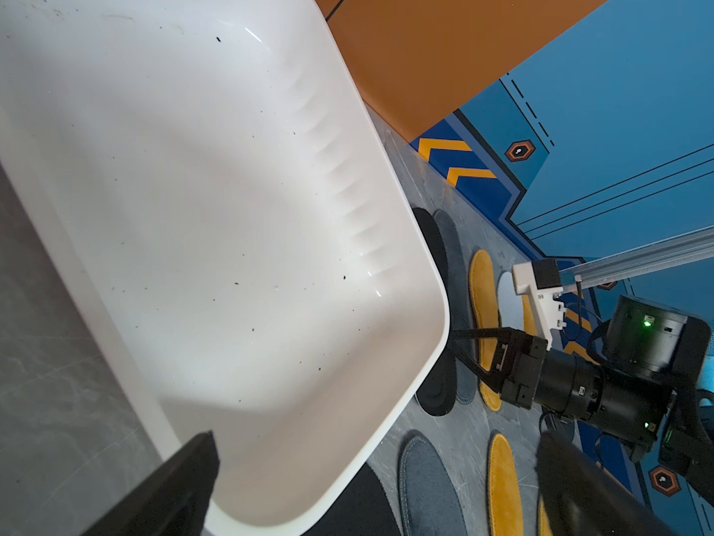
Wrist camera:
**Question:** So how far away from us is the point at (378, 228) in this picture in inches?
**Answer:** approx. 13.2 inches

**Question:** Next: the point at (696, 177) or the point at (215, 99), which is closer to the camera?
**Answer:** the point at (215, 99)

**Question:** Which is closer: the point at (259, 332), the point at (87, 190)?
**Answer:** the point at (87, 190)

